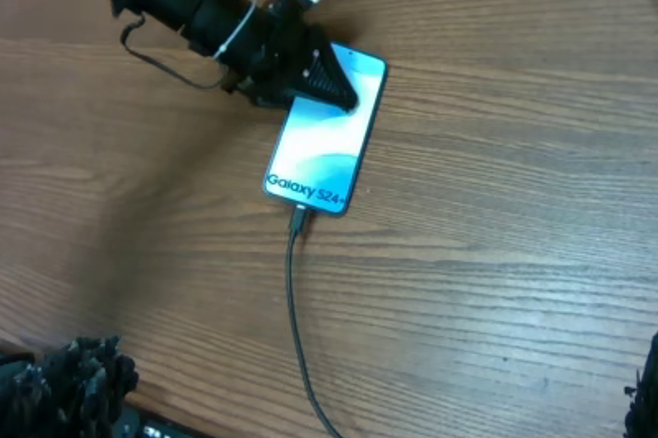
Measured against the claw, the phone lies left.
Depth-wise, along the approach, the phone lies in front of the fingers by 38 centimetres.
